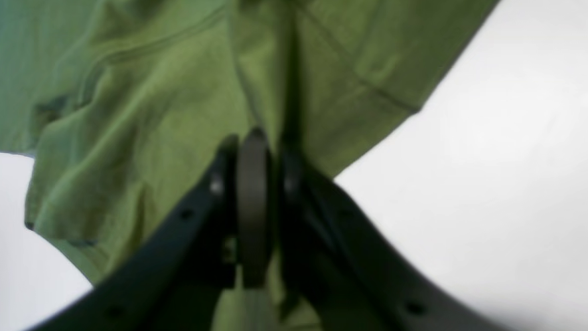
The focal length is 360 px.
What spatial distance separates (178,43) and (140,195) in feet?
0.229

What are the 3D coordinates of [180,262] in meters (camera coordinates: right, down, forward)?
(-0.022, 0.018, 0.067)

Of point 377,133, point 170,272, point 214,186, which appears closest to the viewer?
point 170,272

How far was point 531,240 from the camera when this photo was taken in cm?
10.4

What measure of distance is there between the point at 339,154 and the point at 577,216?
68 millimetres

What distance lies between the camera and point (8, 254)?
8.48 inches

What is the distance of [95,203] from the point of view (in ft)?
0.554

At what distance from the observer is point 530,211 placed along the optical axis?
105 millimetres

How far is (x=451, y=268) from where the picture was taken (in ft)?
0.368

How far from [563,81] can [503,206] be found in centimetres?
3.7

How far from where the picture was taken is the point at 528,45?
110 millimetres

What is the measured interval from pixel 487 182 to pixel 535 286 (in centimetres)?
3.1

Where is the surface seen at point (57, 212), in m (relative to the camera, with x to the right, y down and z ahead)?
(-0.121, 0.024, 0.176)

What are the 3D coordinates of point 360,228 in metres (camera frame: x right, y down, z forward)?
(0.014, 0.014, 0.079)

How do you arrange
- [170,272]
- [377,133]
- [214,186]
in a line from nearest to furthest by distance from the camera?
[170,272], [214,186], [377,133]

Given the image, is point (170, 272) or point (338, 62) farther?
point (338, 62)

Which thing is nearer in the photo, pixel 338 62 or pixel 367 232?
pixel 367 232

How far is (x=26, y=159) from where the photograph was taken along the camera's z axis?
205 millimetres

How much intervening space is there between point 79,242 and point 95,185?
0.033 m

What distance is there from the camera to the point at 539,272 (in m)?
0.102

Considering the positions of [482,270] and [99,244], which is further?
[99,244]

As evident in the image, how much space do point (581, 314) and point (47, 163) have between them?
0.233m

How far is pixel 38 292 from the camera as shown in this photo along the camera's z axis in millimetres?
198
